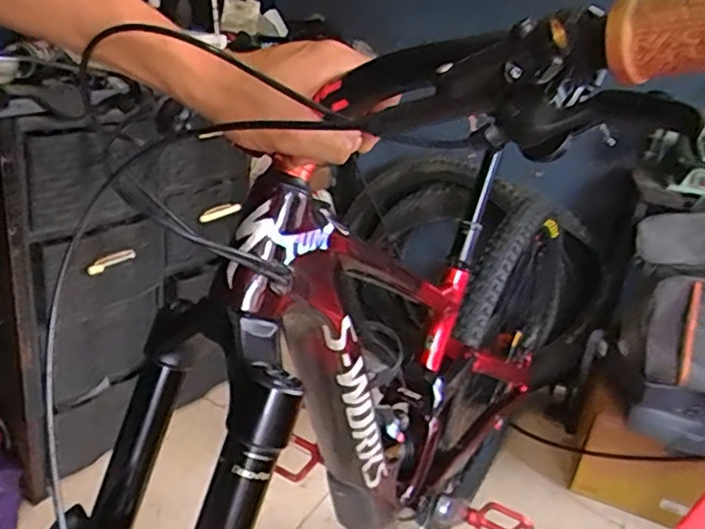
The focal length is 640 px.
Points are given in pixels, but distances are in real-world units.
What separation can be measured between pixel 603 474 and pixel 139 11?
59.73 inches

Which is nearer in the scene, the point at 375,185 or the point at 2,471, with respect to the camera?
the point at 2,471

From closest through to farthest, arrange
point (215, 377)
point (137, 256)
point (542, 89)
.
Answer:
point (542, 89) < point (137, 256) < point (215, 377)

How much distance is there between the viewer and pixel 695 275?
1.411 m

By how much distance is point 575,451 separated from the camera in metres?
1.587

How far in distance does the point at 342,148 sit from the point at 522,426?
154.2 centimetres

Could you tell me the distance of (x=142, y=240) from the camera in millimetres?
1367

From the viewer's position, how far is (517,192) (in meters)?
1.732

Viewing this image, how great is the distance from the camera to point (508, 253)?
1167mm

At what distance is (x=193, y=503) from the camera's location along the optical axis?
1.448m

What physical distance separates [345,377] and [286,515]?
989 millimetres

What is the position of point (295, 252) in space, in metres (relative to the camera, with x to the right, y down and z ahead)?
(-0.043, -0.009, 0.479)

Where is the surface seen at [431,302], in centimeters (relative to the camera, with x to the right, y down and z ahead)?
(10.5, 5.0, 86.5)

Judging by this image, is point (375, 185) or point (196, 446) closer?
point (196, 446)

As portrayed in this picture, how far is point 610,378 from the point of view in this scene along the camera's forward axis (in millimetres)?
1628

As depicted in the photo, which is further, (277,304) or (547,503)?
(547,503)

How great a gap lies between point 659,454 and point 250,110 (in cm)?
139.0

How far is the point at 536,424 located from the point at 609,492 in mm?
275

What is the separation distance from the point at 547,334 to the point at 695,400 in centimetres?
41.8

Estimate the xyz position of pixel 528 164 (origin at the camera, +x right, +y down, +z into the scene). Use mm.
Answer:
(479, -275, 1784)

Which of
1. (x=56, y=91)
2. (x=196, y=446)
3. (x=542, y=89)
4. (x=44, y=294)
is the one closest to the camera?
(x=542, y=89)

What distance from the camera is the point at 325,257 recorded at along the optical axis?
1.721ft

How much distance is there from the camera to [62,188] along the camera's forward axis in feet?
3.831
